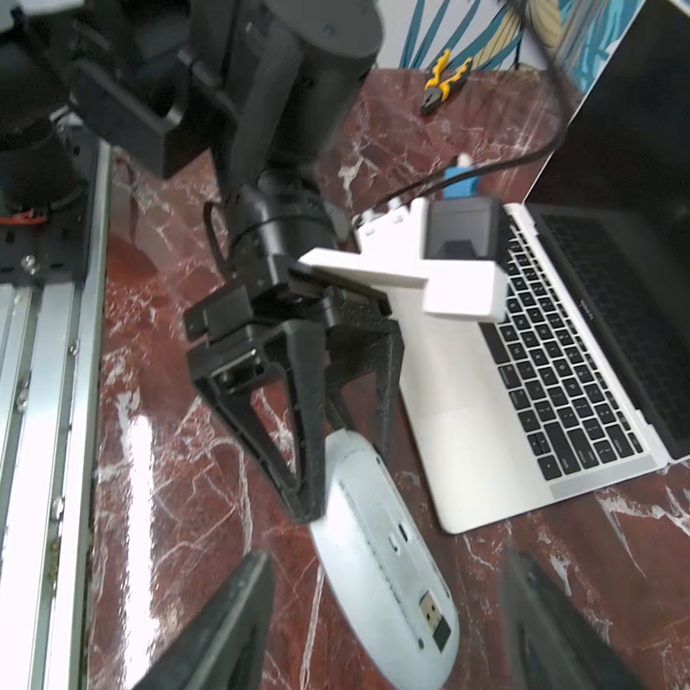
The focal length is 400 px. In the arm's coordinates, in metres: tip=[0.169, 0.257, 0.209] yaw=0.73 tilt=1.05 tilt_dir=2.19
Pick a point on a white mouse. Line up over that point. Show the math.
White mouse: at (386, 582)
Where the gripper would land: (348, 593)
Error right in the image ≈ 0.015 m
Error up in the image ≈ 0.003 m
Image right, in the arm's axes = (cos(yaw), sin(yaw)) = (cos(0.73), sin(0.73)) = (0.745, 0.667)
Image up, in the arm's axes = (-sin(yaw), cos(yaw)) = (-0.667, 0.745)
Move = error right * image right + error up * image up = 0.015 * (0.745, 0.667) + 0.003 * (-0.667, 0.745) = (0.009, 0.012) m
Goal = tip + move = (0.169, 0.257) + (0.009, 0.012) = (0.178, 0.269) m
Length of the move = sqrt(0.009^2 + 0.012^2) = 0.015 m
Lined up already (within 0.02 m)? 0.015 < 0.02, so yes
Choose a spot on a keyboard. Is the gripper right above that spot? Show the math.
Keyboard: at (573, 421)
Where the gripper would land: (348, 593)
Error right in the image ≈ 0.200 m
Error up in the image ≈ 0.131 m
Image right, in the arm's axes = (cos(yaw), sin(yaw)) = (cos(0.73), sin(0.73)) = (0.745, 0.667)
Image up, in the arm's axes = (-sin(yaw), cos(yaw)) = (-0.667, 0.745)
Move = error right * image right + error up * image up = 0.200 * (0.745, 0.667) + 0.131 * (-0.667, 0.745) = (0.062, 0.231) m
Goal = tip + move = (0.169, 0.257) + (0.062, 0.231) = (0.231, 0.488) m
Length of the move = sqrt(0.062^2 + 0.231^2) = 0.239 m
Lined up (within 0.02 m)? 0.239 >= 0.02, so no
